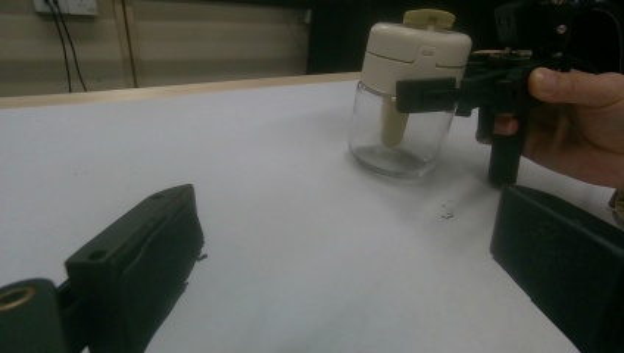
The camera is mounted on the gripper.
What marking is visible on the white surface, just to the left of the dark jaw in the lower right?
Small dark smudges

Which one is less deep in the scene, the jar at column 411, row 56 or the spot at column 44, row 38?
The jar at column 411, row 56

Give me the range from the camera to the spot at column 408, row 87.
Approx. 212 millimeters

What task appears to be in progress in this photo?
Grasping a jar with a handheld gripper

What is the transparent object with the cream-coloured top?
It is a jar with a cream-coloured lid.

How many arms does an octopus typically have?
Eight

